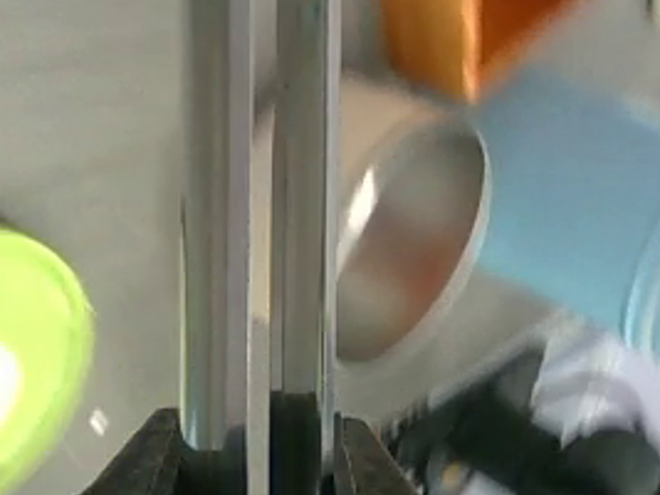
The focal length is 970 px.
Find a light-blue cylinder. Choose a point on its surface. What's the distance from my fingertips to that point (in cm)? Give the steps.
Where the fingertips would meet: pixel (248, 426), depth ≈ 14.9 cm
Light-blue cylinder: pixel (634, 214), depth ≈ 41.8 cm
Ahead = object depth − fingertip depth = 41.8 − 14.9 = 26.9 cm
Right of the fingertips ≈ 16.2 cm
Down from the fingertips ≈ -6.1 cm
Total distance = √(ahead² + right² + down²) = √(26.9² + 16.2² + (-6.1)²) = 32.0 cm
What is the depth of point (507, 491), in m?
0.681
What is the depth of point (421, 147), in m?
0.425
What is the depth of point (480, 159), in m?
0.419
